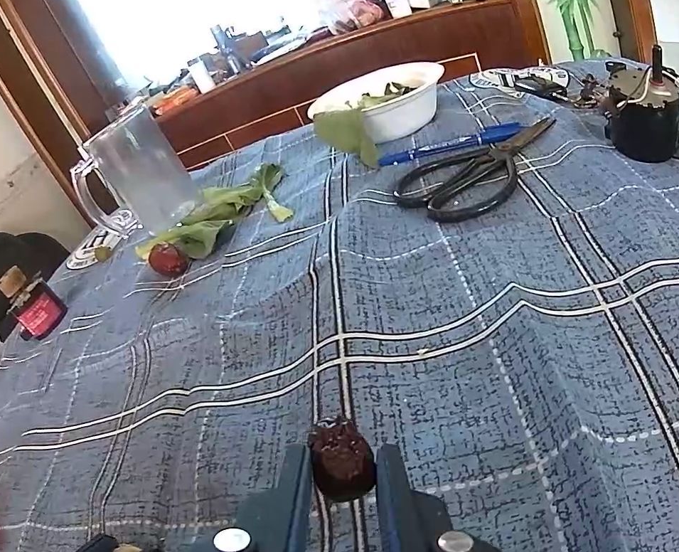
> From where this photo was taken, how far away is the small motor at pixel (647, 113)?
23.1 centimetres
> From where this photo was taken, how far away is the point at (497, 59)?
75.2 centimetres
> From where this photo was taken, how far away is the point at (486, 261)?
23.4 centimetres
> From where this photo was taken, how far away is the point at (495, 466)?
14.6 centimetres
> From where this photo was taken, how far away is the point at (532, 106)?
38.6 centimetres
